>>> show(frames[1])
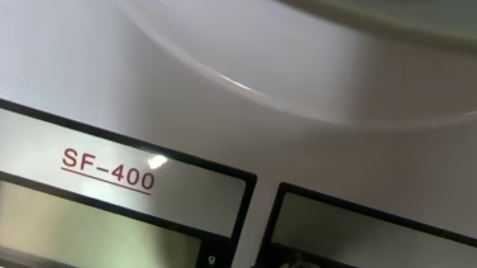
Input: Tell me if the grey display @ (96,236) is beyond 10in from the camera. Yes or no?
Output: No
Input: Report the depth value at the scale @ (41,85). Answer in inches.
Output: Roughly 3.9in from the viewpoint.
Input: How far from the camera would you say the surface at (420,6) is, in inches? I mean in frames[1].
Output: 3.6in from the camera.
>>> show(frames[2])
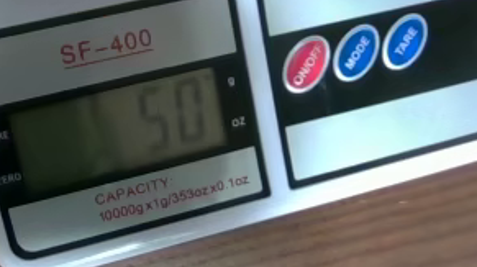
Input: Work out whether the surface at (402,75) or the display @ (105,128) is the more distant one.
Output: The farther one is the surface at (402,75).
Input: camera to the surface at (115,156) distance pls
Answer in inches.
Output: Its depth is about 5.1in.
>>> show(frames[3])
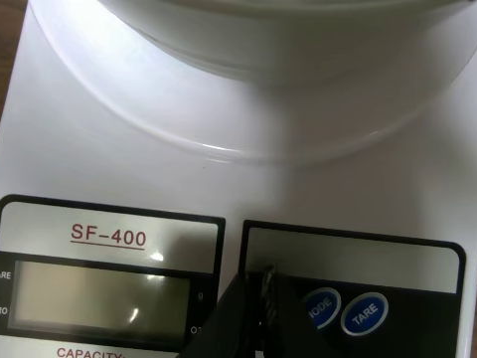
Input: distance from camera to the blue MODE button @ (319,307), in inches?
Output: About 3.7in from the camera.
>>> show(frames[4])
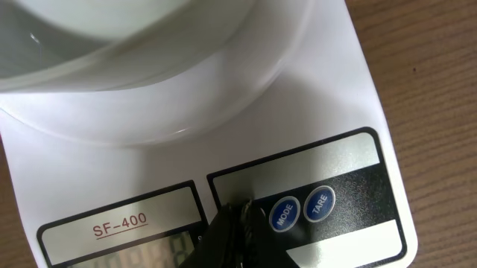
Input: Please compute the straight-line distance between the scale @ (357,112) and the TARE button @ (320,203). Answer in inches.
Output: Approximately 1.5in.
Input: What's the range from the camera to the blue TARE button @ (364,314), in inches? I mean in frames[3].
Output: Estimated at 3.7in.
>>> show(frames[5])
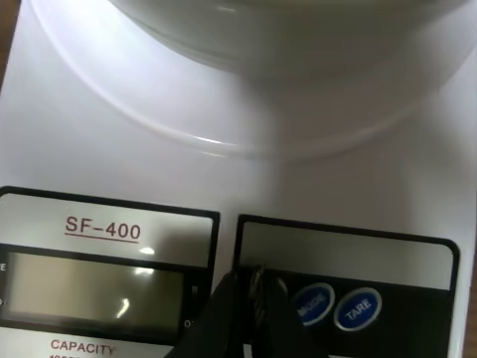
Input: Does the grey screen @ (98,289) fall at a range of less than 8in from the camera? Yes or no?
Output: Yes
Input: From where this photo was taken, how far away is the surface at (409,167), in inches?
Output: Roughly 3.9in.
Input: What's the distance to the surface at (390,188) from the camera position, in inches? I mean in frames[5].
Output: Looks like 3.8in.
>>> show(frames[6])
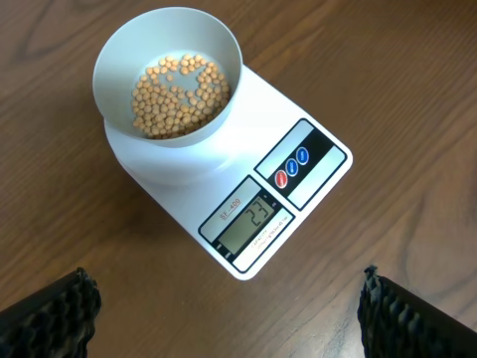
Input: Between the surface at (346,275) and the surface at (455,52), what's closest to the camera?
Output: The surface at (346,275), by the look of it.
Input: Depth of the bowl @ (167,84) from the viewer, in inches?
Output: Somewhere near 11.5in.
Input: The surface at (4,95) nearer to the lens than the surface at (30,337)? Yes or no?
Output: No
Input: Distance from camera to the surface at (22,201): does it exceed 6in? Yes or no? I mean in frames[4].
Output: No
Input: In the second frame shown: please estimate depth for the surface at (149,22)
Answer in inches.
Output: The camera is 5.1in from the surface at (149,22).
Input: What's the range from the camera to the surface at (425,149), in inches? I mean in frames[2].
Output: It's 6.3in away.
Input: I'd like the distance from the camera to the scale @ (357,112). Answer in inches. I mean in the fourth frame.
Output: Somewhere near 3.7in.
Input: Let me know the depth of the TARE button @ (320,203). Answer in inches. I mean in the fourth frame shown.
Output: Around 3.7in.
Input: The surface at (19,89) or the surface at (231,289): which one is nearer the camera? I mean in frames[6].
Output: The surface at (231,289), I think.
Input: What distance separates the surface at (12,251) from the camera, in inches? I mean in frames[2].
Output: 4.8in, roughly.
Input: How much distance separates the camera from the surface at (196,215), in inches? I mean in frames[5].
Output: Depth: 3.8in.
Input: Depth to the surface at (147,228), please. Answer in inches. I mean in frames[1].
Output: About 4.0in from the camera.
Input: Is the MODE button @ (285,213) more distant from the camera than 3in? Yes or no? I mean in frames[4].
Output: Yes
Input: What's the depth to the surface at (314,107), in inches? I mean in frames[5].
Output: 3.6in, roughly.
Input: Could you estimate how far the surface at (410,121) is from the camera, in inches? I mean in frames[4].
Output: It's about 4.4in away.
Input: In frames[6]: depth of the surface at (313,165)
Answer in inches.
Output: It's roughly 11.5in from the lens.
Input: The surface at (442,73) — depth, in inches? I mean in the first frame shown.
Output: Maybe 3.4in.
